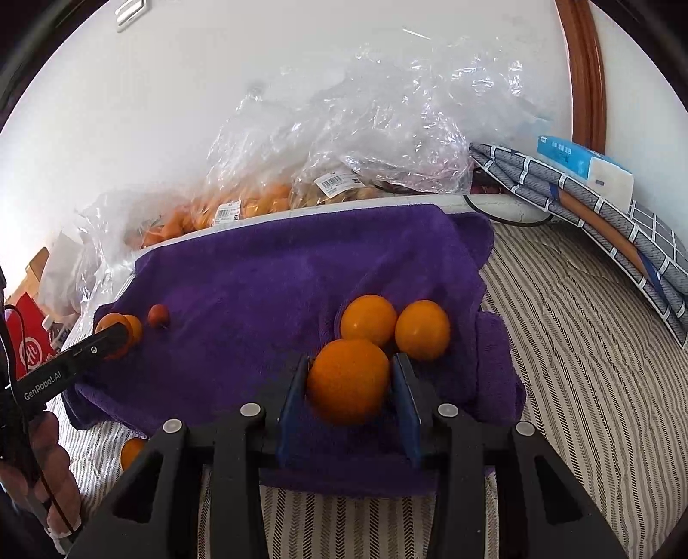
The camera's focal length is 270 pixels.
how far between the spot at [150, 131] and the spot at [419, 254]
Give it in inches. 19.7
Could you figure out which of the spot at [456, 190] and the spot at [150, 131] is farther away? spot at [150, 131]
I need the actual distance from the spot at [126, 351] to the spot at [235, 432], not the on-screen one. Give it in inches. 7.6
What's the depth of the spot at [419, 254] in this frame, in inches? 8.2
